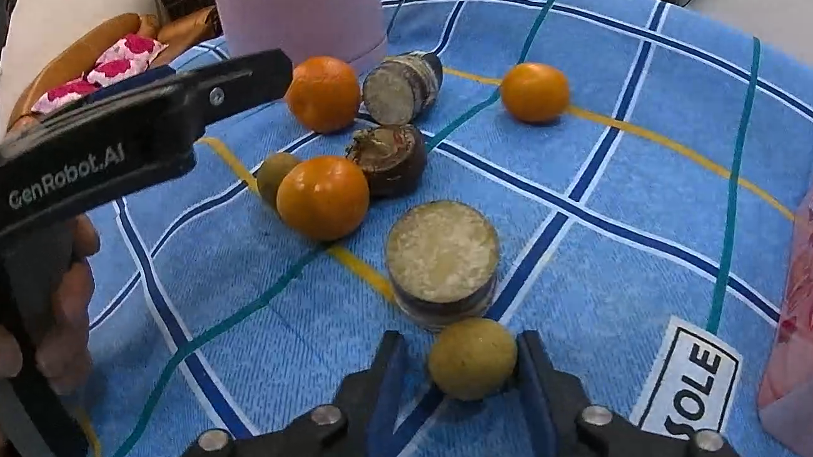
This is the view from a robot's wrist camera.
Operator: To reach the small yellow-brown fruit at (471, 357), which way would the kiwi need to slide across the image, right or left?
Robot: Right.
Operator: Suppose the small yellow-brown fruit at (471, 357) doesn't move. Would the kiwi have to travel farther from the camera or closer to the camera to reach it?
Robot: Closer.
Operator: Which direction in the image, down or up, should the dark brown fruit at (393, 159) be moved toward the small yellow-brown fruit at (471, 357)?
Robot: Down.
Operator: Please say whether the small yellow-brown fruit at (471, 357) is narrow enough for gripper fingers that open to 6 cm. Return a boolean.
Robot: True
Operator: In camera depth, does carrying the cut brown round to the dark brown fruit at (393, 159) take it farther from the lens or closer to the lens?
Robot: Farther.
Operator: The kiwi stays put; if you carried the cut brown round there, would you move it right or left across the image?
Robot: Left.
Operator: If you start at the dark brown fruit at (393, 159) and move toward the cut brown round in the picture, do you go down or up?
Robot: Down.
